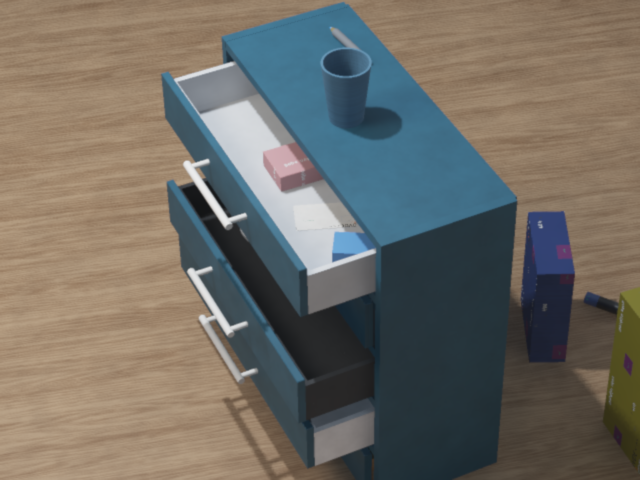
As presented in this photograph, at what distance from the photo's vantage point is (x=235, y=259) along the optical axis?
2770 millimetres

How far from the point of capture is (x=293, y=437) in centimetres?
260.4

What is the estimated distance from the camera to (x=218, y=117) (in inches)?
106.41

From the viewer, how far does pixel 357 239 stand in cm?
242.7

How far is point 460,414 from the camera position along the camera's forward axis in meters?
2.631

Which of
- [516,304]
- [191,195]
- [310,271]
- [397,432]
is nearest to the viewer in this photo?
[310,271]

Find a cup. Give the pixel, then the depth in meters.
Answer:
(346, 85), 2.454 meters

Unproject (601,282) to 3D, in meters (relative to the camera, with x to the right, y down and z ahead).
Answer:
(0.484, 0.073, 3.048)

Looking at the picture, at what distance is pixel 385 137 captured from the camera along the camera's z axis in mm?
2500

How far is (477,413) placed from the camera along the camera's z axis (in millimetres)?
2648

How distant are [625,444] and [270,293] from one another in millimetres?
597

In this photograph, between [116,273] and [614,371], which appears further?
[116,273]

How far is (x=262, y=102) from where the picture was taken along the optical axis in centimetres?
272.9

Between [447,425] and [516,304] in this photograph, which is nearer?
[447,425]

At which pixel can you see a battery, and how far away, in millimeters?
[601, 302], 2984 millimeters

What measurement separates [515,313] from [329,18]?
2.048 feet

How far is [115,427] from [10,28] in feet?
3.754

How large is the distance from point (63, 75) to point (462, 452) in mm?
1273

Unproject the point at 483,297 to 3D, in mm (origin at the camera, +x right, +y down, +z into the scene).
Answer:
(229, 81, 2487)
